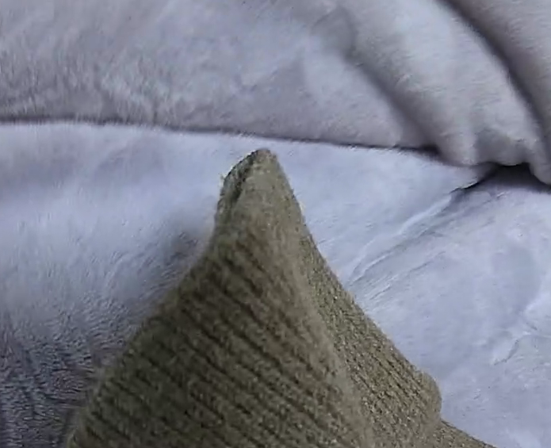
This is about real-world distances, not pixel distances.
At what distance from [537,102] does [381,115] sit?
0.060m

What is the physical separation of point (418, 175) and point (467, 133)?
2.5 centimetres

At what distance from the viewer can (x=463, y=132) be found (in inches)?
6.10

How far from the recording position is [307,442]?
0.213ft

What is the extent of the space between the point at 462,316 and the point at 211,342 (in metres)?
0.136

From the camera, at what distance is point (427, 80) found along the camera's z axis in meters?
0.135

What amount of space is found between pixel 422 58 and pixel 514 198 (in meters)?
0.099

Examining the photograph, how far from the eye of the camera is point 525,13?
0.417ft

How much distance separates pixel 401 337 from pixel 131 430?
0.403 ft

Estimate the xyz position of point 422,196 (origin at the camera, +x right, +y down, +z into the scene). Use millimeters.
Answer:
(56, -12, 181)

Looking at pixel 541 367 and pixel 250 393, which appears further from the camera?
pixel 541 367

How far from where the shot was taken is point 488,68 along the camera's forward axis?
0.461ft

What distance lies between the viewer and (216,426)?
63mm

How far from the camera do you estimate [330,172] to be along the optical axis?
15.6 centimetres

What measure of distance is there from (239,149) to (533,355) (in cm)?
14.1

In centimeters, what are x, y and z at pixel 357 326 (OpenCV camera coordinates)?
(2.2, 2.8, 12.8)

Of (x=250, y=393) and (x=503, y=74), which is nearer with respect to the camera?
(x=250, y=393)

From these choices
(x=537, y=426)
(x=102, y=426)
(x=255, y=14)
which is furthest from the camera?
(x=537, y=426)

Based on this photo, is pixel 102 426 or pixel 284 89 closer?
pixel 102 426

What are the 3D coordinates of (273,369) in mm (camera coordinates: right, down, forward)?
(-1, 20, 66)

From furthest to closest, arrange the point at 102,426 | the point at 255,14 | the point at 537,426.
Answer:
the point at 537,426, the point at 255,14, the point at 102,426

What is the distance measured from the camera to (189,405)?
0.207 ft

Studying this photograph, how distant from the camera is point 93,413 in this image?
2.46 inches
